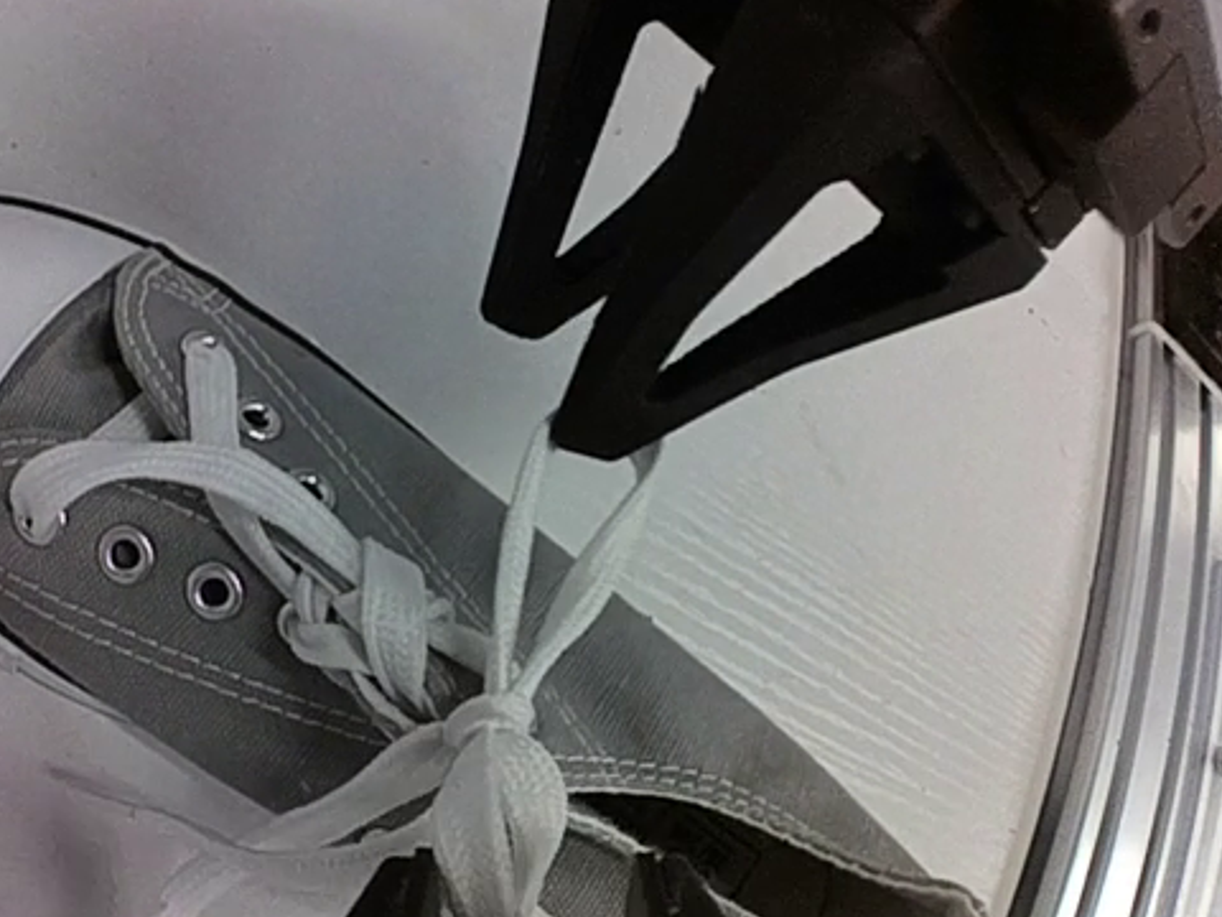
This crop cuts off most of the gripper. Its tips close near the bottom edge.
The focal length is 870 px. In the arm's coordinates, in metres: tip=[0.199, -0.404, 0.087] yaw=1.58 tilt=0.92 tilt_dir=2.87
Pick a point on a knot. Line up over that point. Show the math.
Knot: pixel (490, 732)
Going straight down, the gripper lands at: (544, 883)
Error right in the picture ~ -0.006 m
Error up in the picture ~ 0.019 m
Picture right, in the arm's axes = (cos(yaw), sin(yaw)) = (cos(1.58), sin(1.58)) = (-0.009, 1.000)
Picture up, in the arm's axes = (-sin(yaw), cos(yaw)) = (-1.000, -0.009)
Move = error right * picture right + error up * picture up = -0.006 * (-0.009, 1.000) + 0.019 * (-1.000, -0.009) = (-0.019, -0.006) m
Goal = tip + move = (0.199, -0.404) + (-0.019, -0.006) = (0.180, -0.410) m
Distance to move = sqrt((-0.019)**2 + (-0.006)**2) = 0.01992 m
Lined up before moving (within 0.02 m)? 0.01992 < 0.02, so yes
